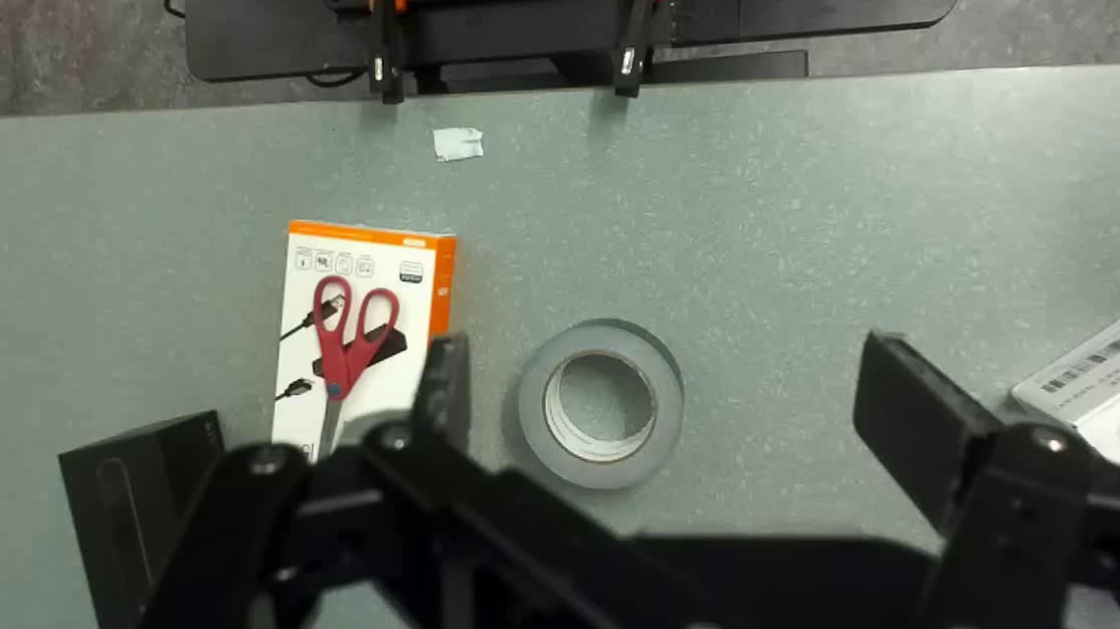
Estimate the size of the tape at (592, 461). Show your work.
True size ≈ 11.9 cm
Edge pixels: (519, 407), (681, 400)
Apparent size = √((681 − 519)² + (407 − 400)²) = 162 px
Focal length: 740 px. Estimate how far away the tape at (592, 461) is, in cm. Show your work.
Distance from the camera = focal length × true size ÷ apparent size = 740 × 11.9 ÷ 162 = 54.4 cm
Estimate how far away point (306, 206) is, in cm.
63.1
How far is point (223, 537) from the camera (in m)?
0.093
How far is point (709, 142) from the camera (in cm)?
54.3
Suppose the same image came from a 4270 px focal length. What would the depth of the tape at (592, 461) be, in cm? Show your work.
Distance from the camera = focal length × true size ÷ apparent size = 4270 × 11.9 ÷ 162 = 313.7 cm
